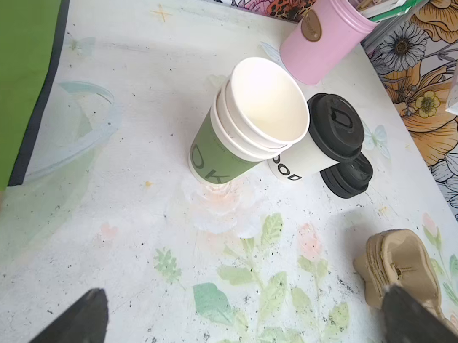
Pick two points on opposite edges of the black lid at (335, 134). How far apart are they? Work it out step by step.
Actual size ≈ 8.0 cm
Opposite edges: (335, 95), (336, 160)
Size in pixels = √((336 - 335)² + (160 - 95)²) = 65 px
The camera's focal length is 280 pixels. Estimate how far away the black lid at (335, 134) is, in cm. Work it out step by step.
Distance = focal length × actual size / size in pixels = 280 × 8.0 / 65 = 34.5 cm
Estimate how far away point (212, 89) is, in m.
0.432
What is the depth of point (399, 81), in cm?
80.3
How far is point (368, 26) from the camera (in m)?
0.463
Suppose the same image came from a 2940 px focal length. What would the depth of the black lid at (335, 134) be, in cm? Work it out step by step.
Distance = focal length × actual size / size in pixels = 2940 × 8.0 / 65 = 361.8 cm
